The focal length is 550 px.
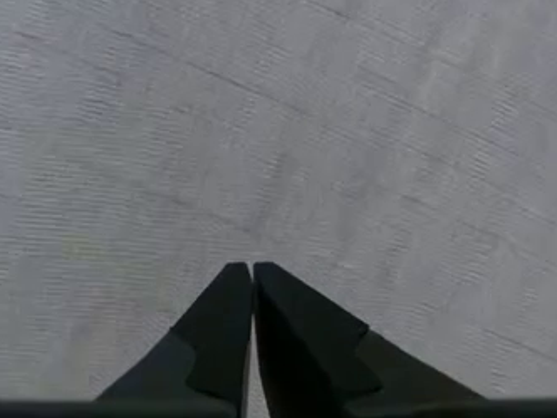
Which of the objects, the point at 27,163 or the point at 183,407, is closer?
the point at 183,407

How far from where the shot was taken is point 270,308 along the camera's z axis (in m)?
0.09

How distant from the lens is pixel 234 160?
12.5 centimetres

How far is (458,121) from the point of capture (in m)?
0.14

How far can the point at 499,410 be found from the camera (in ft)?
0.12

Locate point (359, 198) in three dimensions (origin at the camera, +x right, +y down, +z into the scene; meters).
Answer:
(0.018, -0.002, 0.132)

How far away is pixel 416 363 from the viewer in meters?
0.07

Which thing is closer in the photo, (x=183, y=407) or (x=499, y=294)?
(x=183, y=407)

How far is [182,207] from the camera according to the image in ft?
0.40

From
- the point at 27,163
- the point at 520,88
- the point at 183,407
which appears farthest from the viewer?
the point at 520,88

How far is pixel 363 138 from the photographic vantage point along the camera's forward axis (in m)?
0.13

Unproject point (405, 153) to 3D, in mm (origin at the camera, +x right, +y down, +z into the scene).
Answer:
(29, -13, 134)

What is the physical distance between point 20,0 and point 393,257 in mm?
104

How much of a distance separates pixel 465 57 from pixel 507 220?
0.133 feet

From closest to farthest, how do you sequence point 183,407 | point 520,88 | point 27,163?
point 183,407 → point 27,163 → point 520,88

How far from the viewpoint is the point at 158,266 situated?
0.402 ft

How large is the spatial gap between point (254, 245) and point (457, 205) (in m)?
0.05

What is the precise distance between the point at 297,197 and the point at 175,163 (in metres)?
0.03

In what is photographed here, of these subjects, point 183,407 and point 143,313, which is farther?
point 143,313

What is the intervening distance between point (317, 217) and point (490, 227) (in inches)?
1.69

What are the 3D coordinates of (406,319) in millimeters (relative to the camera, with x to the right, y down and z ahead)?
(30, 26, 136)

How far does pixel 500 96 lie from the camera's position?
13.8 cm

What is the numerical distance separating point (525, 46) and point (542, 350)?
74 millimetres
